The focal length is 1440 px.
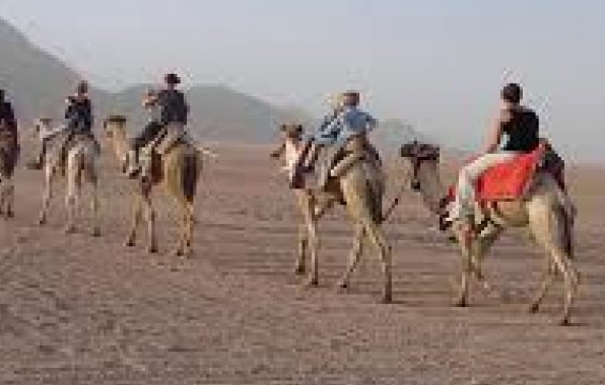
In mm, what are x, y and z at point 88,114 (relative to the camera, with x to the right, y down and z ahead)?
(-3482, -1265, 23412)

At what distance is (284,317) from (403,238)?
1187 centimetres

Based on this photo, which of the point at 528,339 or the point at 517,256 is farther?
the point at 517,256

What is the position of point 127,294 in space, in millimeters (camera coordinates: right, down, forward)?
(-1860, 1084, 15295)

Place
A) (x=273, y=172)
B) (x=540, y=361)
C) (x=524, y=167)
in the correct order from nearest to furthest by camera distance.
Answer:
(x=540, y=361)
(x=524, y=167)
(x=273, y=172)

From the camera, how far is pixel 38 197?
3253 centimetres

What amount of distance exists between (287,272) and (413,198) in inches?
910

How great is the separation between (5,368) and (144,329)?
2.41 m

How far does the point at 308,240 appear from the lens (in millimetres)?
23095

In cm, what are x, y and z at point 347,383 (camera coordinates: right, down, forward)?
(34, 143, 1081)

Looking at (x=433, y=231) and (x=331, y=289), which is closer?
(x=331, y=289)

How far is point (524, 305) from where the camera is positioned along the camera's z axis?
1665 centimetres

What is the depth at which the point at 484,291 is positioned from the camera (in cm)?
1780

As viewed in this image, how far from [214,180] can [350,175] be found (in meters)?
31.8

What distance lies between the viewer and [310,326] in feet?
45.1

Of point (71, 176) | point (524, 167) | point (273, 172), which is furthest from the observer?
point (273, 172)

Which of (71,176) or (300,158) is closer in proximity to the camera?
(300,158)

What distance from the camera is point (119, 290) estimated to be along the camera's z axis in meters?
15.6

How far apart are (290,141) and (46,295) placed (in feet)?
17.0

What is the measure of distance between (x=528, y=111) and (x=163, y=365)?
6154 millimetres

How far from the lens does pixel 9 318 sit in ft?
42.3

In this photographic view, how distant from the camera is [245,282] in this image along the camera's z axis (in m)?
17.3

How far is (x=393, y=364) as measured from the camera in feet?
38.9
